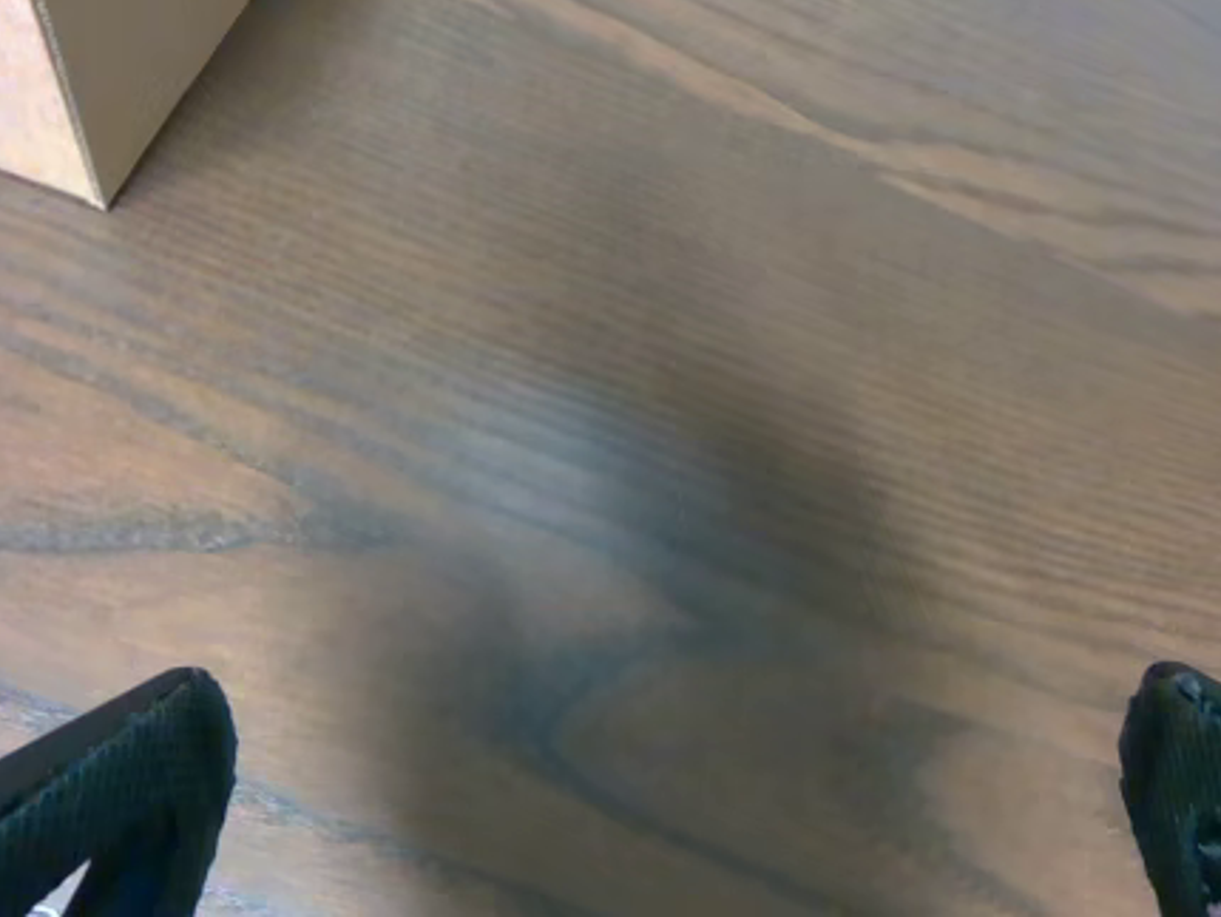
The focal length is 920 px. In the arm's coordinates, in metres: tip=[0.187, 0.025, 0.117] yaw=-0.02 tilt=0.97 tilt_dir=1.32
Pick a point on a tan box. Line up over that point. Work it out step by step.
Tan box: at (4, 24)
Going straight down, the gripper lands at: (480, 828)
Error right in the image ≈ -0.119 m
Error up in the image ≈ 0.139 m
Image right, in the arm's axes = (cos(yaw), sin(yaw)) = (cos(-0.02), sin(-0.02)) = (1.000, -0.020)
Image up, in the arm's axes = (-sin(yaw), cos(yaw)) = (0.020, 1.000)
Move = error right × image right + error up × image up = -0.119 × (1.000, -0.020) + 0.139 × (0.020, 1.000) = (-0.116, 0.141) m
New position = tip + move = (0.187, 0.025) + (-0.116, 0.141) = (0.071, 0.166) m
Length of the move = √((-0.116)² + 0.141²) = 0.183 m
Lined up before the move (within 0.02 m)? 0.183 ≥ 0.02, so no
